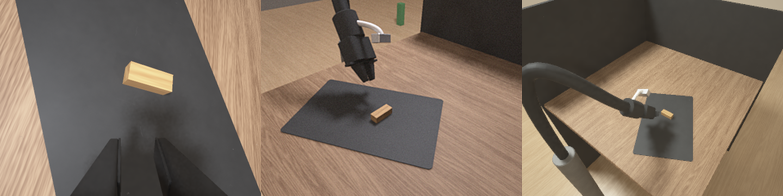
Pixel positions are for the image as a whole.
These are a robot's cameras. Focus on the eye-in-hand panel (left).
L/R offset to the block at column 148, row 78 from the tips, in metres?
right by 0.020 metres
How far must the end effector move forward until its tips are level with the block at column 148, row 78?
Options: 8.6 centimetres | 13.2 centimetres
8.6 centimetres
